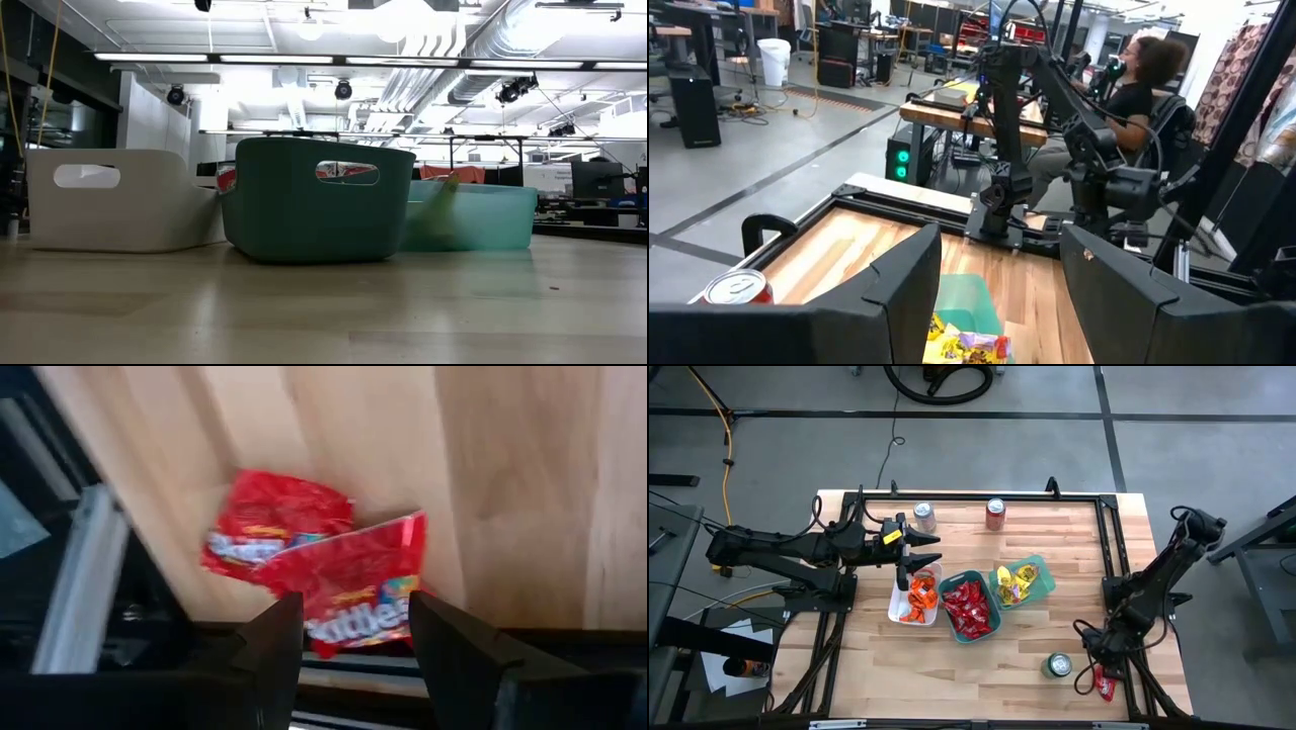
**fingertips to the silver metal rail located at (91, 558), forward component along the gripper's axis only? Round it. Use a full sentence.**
The approach-axis offset between the TCP and the silver metal rail located at (91, 558) is 0.08 metres.

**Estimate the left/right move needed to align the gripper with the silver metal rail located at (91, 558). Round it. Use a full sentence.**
Lining my fingers up with the silver metal rail located at (91, 558) takes a sideways move of 0.15 metres left.

